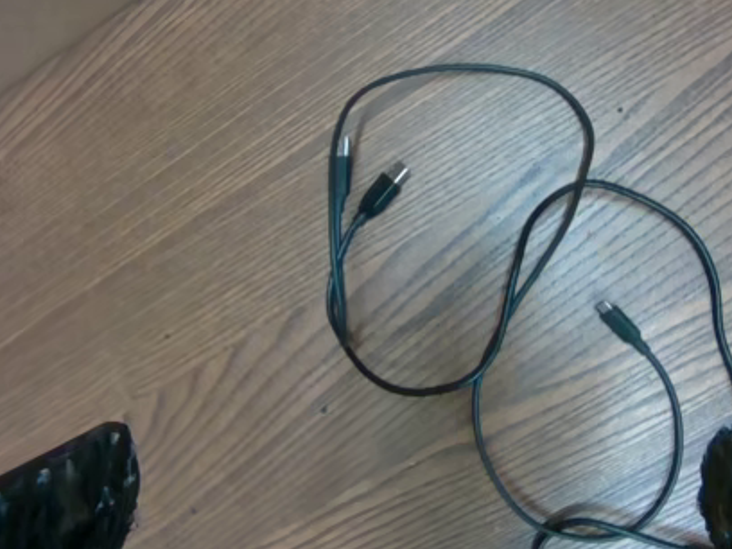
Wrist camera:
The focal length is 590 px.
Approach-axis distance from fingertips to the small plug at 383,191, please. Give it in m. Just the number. 0.284
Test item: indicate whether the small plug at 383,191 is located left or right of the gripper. left
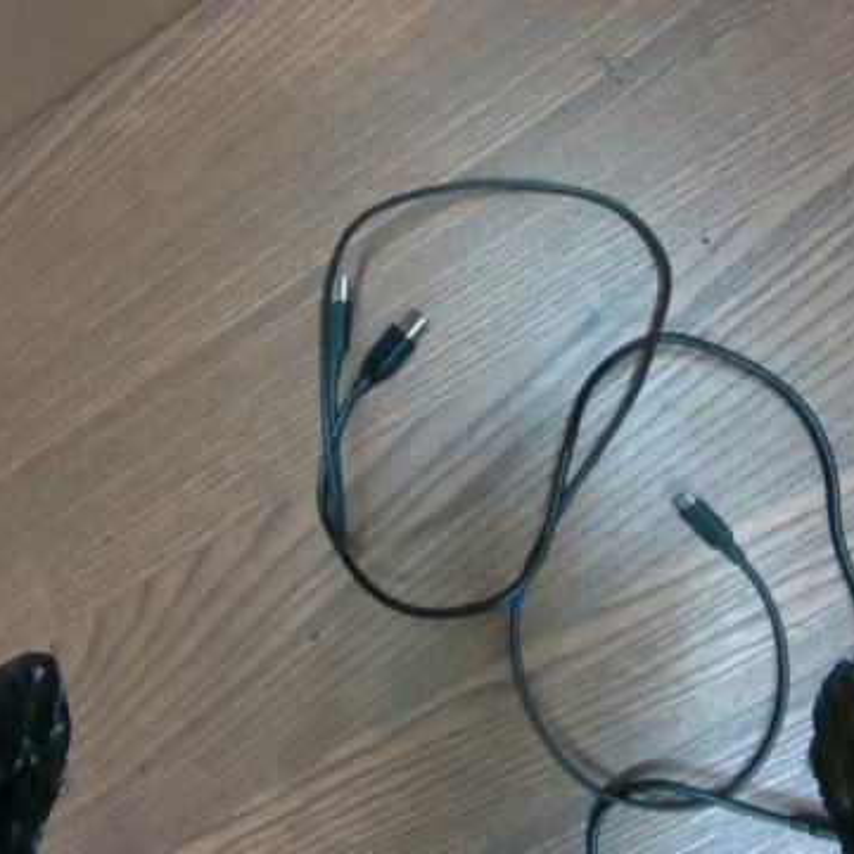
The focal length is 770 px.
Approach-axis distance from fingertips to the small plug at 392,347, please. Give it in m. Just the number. 0.285
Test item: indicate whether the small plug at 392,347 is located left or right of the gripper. left
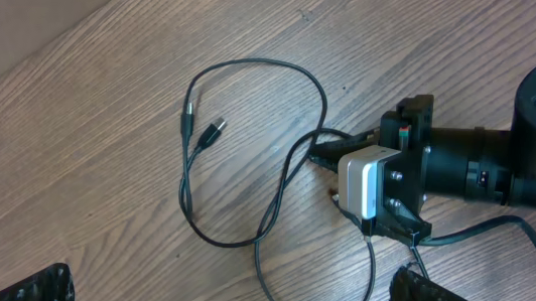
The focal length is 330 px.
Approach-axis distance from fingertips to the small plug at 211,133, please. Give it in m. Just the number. 0.284
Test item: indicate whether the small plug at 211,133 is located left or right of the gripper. left
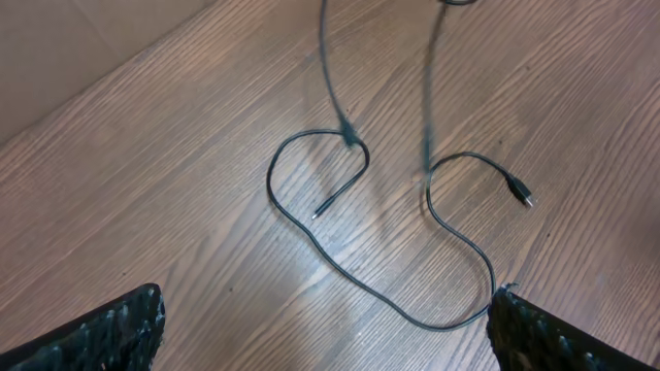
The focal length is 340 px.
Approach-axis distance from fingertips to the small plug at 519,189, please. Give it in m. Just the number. 0.326
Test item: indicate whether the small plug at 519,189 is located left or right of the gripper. right
